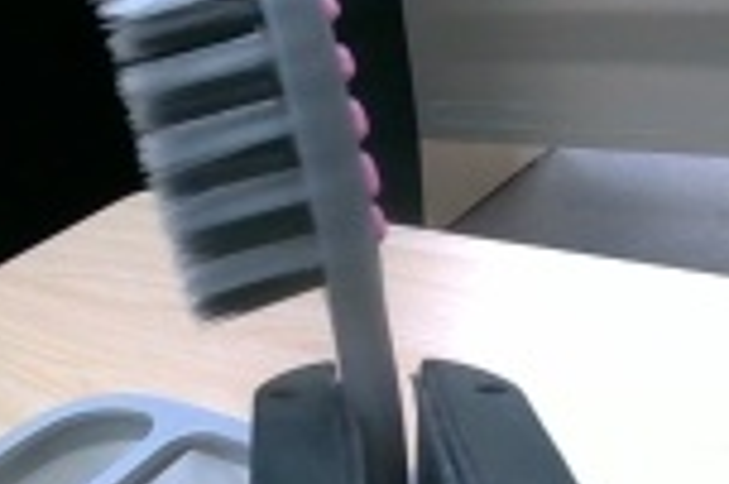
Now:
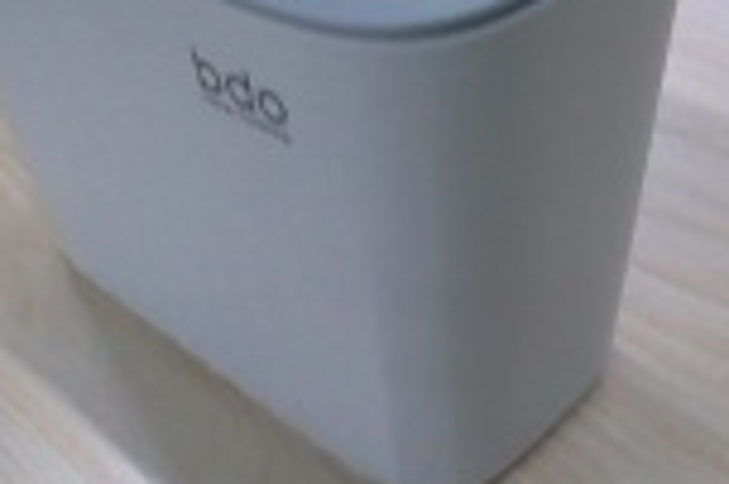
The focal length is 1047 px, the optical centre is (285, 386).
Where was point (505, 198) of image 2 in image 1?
out of view
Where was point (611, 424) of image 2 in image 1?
out of view
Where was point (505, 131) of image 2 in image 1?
out of view
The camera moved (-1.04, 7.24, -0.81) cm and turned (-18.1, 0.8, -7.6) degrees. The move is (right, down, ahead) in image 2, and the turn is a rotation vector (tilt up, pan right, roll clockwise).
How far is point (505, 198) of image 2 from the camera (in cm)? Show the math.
In image 1: out of view, so can't triangulate
Depth ≈ 15.6 cm
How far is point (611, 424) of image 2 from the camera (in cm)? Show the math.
In image 1: out of view, so can't triangulate
Depth ≈ 22.5 cm
